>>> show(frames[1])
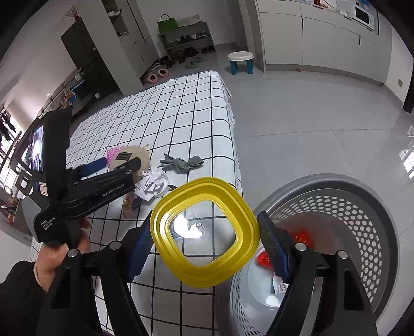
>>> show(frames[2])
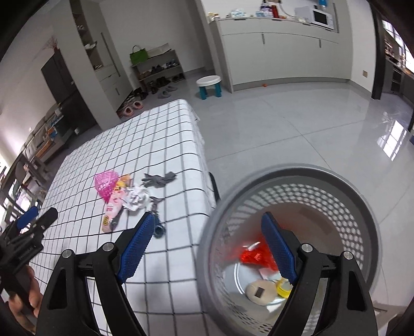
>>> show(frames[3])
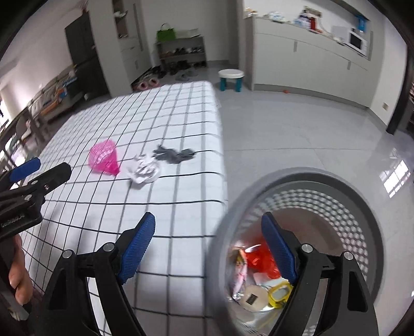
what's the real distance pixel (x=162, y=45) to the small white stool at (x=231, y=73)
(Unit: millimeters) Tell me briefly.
The distance is about 1792 mm.
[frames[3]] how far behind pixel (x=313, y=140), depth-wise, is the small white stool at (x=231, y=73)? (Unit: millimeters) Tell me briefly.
Around 424 mm deeper.
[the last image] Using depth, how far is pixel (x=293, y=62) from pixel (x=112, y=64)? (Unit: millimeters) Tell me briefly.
Roughly 2090 mm.
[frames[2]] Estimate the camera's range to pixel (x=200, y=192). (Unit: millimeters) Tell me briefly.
Somewhere near 260 mm.
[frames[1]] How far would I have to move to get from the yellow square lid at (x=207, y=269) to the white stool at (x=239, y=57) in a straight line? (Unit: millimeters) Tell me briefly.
I get 1579 mm.
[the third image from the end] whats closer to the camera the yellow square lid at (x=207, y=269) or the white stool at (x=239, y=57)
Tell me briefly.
That would be the yellow square lid.
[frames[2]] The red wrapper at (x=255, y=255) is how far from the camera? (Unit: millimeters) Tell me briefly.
About 329 mm from the camera.
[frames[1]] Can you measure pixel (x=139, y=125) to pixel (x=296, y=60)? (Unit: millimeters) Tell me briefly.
approx 1645 mm
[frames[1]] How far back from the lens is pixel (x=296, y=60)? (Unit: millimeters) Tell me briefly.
It's 1084 mm away.
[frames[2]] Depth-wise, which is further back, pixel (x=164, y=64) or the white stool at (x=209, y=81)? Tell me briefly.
My answer is pixel (x=164, y=64).
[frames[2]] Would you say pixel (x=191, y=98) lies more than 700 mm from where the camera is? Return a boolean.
true
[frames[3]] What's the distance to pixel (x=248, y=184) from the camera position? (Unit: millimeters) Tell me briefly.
Roughly 752 mm from the viewpoint.
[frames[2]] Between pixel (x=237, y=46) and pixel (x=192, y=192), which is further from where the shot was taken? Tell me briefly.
Pixel (x=237, y=46) lies farther out.
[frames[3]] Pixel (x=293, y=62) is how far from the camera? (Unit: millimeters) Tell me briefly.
Depth: 1181 mm.
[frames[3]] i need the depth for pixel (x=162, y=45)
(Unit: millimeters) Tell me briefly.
Somewhere near 2144 mm.
